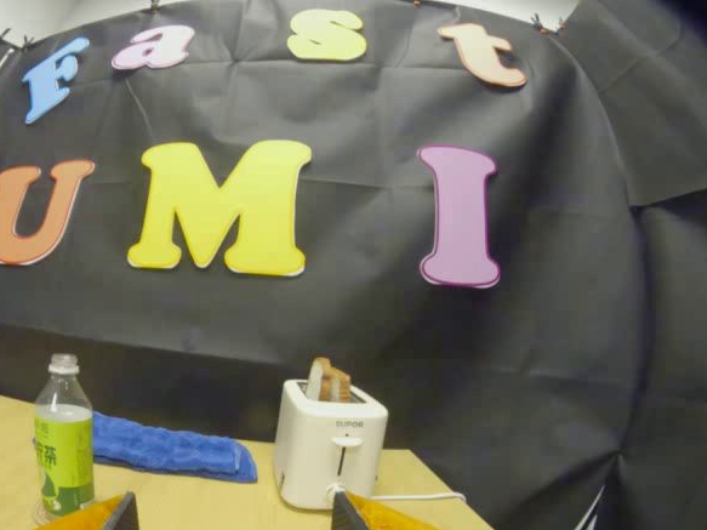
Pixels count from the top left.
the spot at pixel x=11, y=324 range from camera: 634 mm
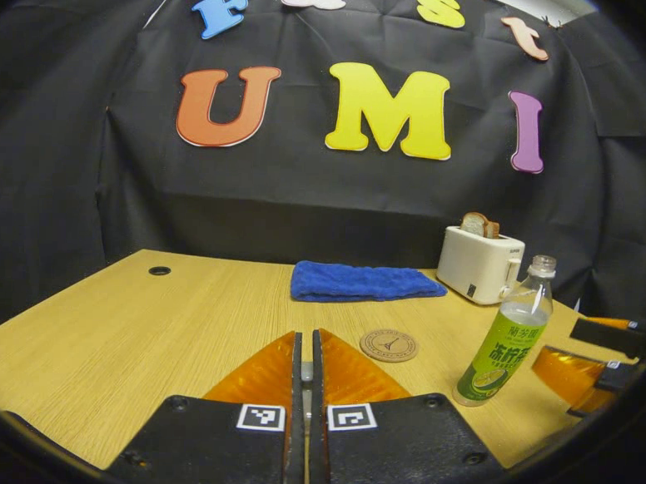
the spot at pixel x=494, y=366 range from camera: 189 mm
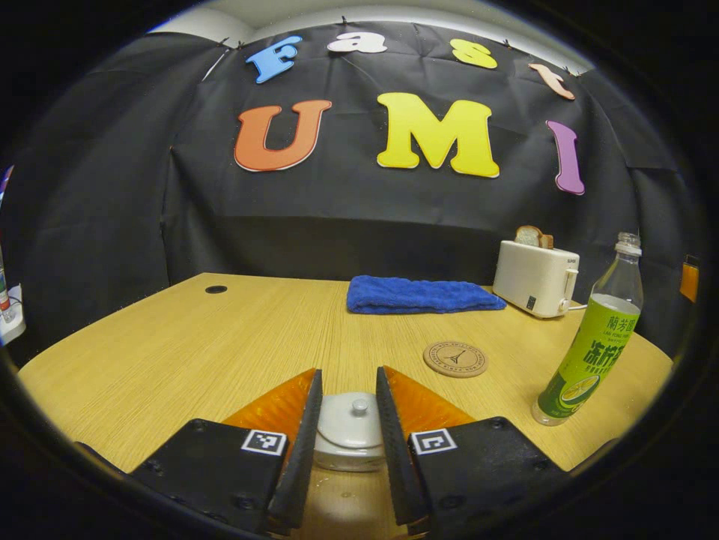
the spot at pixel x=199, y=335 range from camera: 277 mm
